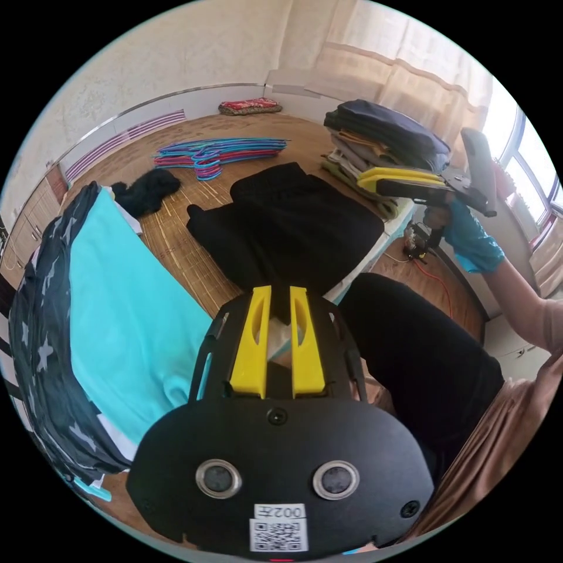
Q1. Is it the case that the surface at [424, 294] is closer to the camera than the surface at [403, 317]?
A1. no

Q2. Depth to the surface at [157, 242], please. I need it in centimeters.
A2. 26.5

Q3. What's the camera's distance to the surface at [189, 276] in centimeters?
A3. 23.9

